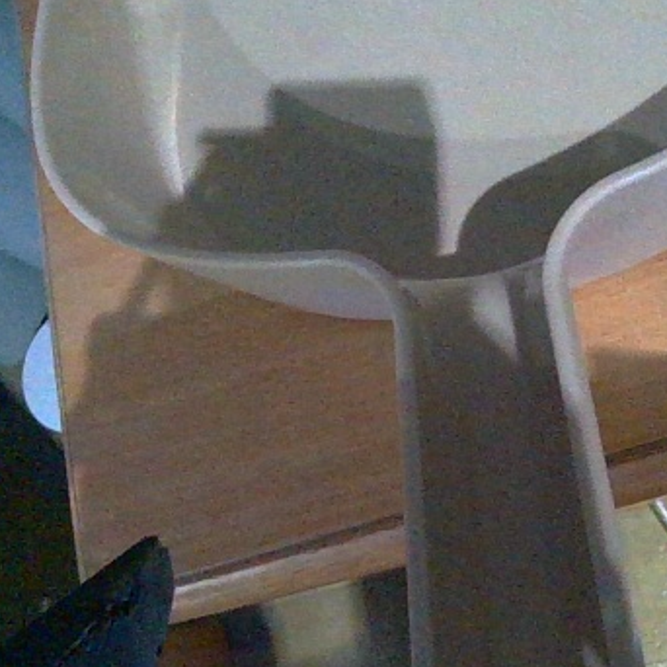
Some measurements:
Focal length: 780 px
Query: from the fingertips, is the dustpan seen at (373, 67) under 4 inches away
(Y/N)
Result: N
